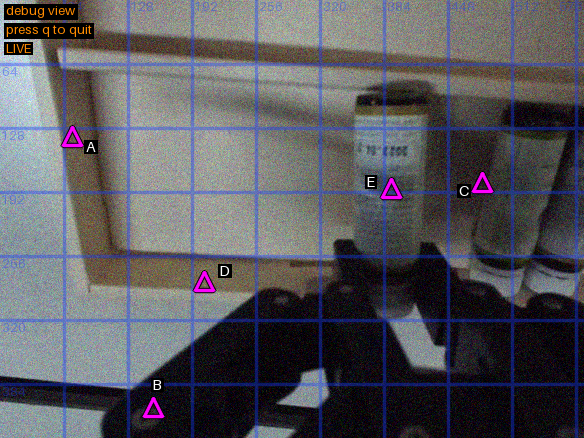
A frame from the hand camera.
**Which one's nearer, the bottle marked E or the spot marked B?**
The spot marked B is nearer the lens.

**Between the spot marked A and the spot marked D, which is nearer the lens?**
It's the spot marked A.

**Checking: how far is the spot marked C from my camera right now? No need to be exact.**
19 centimeters.

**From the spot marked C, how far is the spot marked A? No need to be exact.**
They're about 16 centimeters apart.

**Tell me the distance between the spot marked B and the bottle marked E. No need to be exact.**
About 10 centimeters, straight-line.

